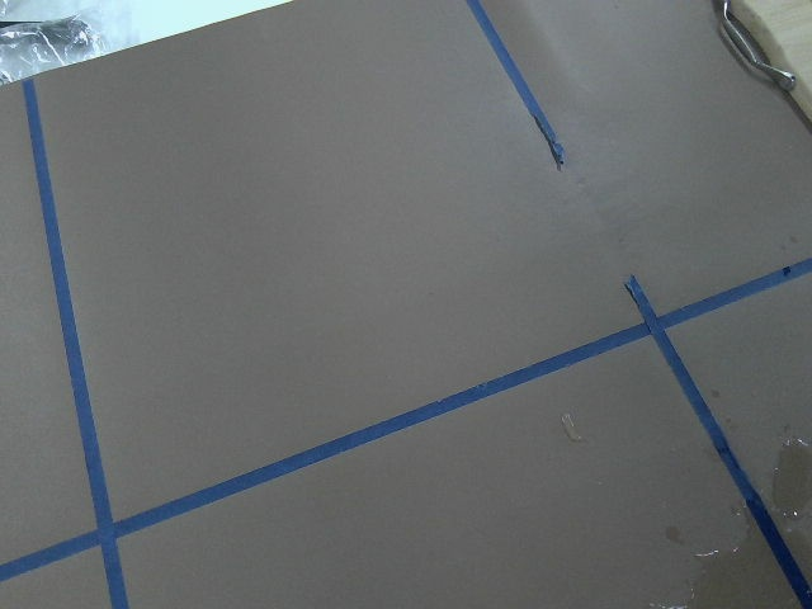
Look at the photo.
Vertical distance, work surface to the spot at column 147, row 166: 0.0in
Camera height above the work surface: 16.2in
